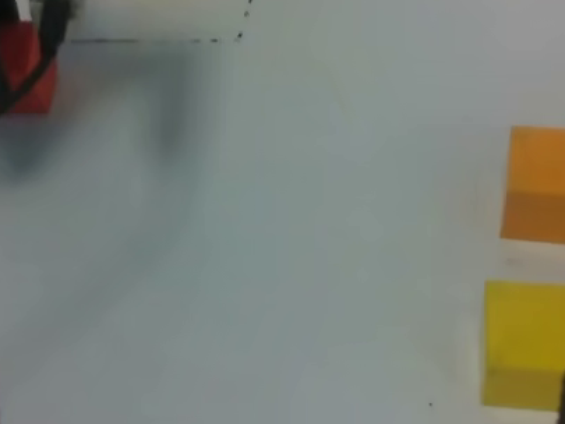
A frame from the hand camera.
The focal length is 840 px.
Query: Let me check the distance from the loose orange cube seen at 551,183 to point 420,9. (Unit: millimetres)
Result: 186 millimetres.
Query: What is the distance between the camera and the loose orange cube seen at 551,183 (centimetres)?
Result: 39.8 centimetres.
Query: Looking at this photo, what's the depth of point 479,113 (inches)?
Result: 18.9 inches.
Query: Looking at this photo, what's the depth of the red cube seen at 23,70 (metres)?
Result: 0.452 metres.
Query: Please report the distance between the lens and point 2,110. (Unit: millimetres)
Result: 449 millimetres.
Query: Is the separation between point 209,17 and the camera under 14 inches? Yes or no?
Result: No.
